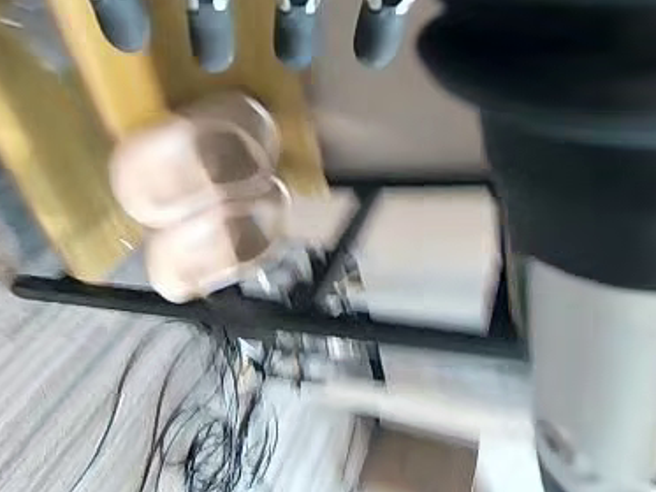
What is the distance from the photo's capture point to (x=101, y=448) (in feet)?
2.935

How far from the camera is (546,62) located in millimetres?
66

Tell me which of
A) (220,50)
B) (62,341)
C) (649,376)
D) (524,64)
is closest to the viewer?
(524,64)

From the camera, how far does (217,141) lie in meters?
0.551

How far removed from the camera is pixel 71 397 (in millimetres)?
834

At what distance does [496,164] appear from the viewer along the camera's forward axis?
0.084 meters

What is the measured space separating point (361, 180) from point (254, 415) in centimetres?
80.5

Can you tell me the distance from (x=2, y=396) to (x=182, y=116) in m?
0.483

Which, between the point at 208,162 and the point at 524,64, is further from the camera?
the point at 208,162

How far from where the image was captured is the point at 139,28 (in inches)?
5.61

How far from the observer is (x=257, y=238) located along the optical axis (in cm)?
61.0

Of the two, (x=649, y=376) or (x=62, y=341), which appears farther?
(x=62, y=341)

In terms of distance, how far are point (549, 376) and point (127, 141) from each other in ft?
1.553

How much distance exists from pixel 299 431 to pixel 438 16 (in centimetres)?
158.6

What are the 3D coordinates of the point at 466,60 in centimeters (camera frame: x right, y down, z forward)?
(1.8, -2.4, 7.2)

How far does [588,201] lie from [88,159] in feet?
2.401

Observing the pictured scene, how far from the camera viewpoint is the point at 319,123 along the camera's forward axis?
28.77 inches

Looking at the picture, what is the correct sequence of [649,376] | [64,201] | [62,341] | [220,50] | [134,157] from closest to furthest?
1. [649,376]
2. [220,50]
3. [134,157]
4. [64,201]
5. [62,341]

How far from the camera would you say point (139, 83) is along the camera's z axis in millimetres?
532

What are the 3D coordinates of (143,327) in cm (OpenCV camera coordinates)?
(-34.0, 15.0, 98.3)

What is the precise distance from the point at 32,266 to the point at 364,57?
74.5 centimetres

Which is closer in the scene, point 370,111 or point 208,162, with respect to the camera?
point 208,162

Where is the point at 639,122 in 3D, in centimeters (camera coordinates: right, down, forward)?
(3.4, -1.4, 6.4)
